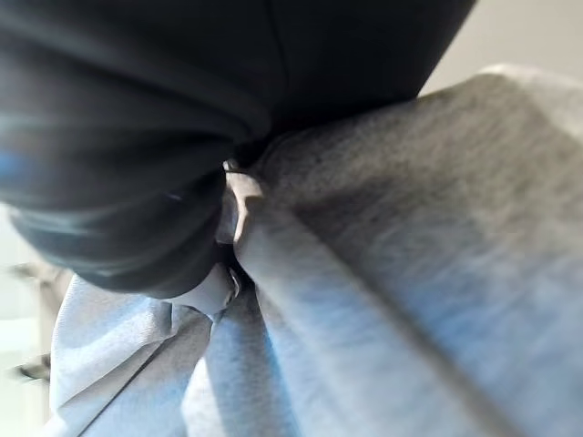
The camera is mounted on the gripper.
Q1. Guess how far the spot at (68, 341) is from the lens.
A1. roughly 13.2 centimetres

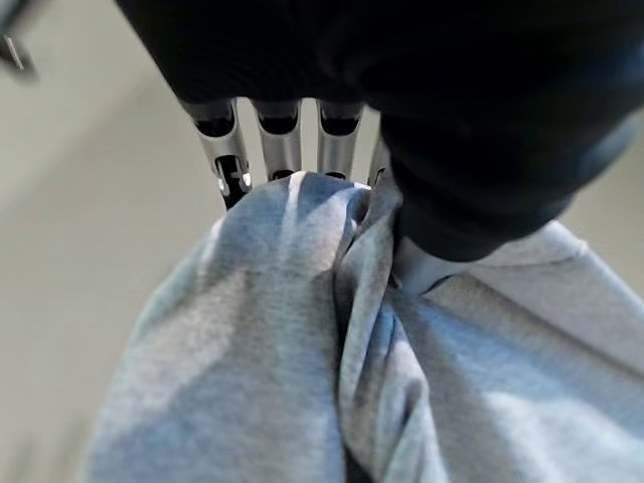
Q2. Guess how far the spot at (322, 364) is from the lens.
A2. roughly 9.5 centimetres

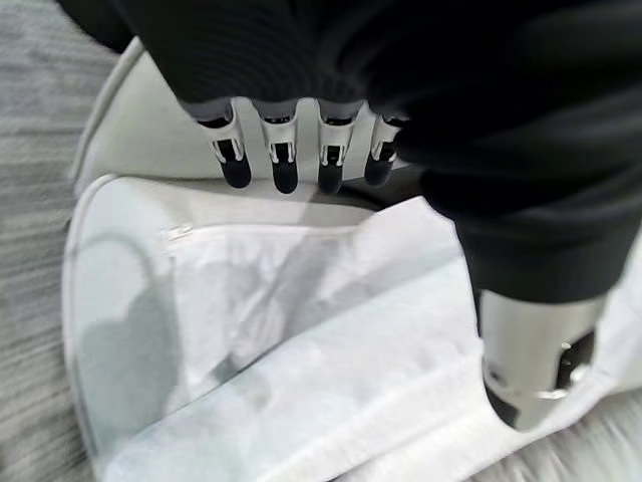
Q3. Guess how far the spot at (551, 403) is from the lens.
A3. roughly 6.7 centimetres

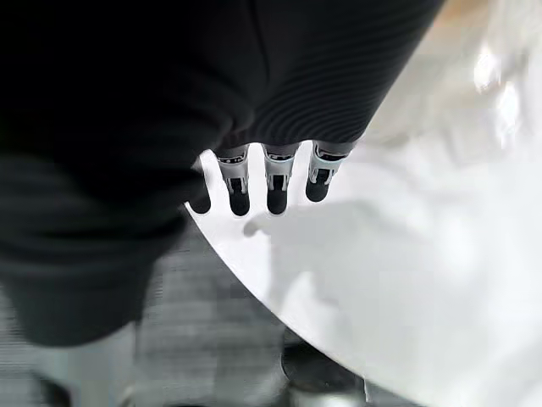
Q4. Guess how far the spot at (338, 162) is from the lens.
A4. roughly 12.8 centimetres

